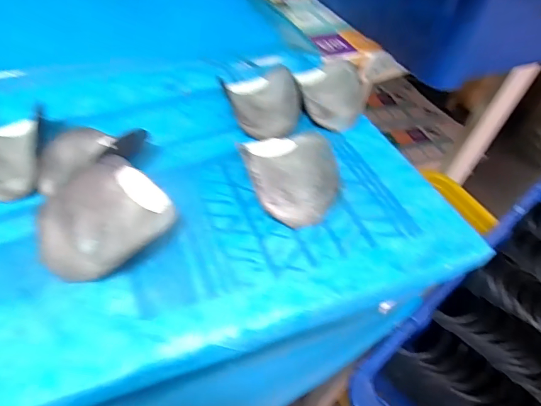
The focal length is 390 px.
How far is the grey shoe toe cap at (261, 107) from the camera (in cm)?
53.2
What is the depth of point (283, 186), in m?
0.422
